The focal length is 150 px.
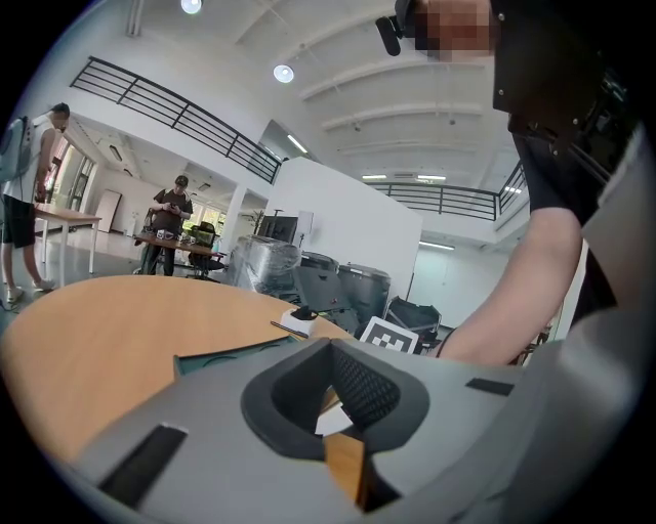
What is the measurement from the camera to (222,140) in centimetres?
350.7

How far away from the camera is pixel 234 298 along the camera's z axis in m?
0.785

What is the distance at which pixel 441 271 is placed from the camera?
5.292 meters

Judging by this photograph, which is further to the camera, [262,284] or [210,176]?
[210,176]

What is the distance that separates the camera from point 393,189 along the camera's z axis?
505.6 cm

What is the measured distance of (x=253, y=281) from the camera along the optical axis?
156.9 centimetres

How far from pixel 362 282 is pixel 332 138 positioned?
8401 mm

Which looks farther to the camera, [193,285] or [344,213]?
[344,213]

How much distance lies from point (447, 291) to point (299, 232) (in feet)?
18.911

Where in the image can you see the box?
(220,357)

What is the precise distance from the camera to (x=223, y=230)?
415.1 centimetres

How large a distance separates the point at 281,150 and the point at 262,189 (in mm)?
4682

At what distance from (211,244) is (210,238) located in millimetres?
117

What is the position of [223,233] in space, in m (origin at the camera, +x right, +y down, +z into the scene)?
(-3.217, -0.835, 4.163)

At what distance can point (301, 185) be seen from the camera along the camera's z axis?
4395 mm

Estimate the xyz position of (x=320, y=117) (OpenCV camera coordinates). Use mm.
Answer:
(-423, -6812, 5722)

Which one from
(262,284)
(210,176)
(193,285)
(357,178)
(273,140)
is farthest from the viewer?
(357,178)

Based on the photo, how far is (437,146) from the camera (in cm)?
516.0
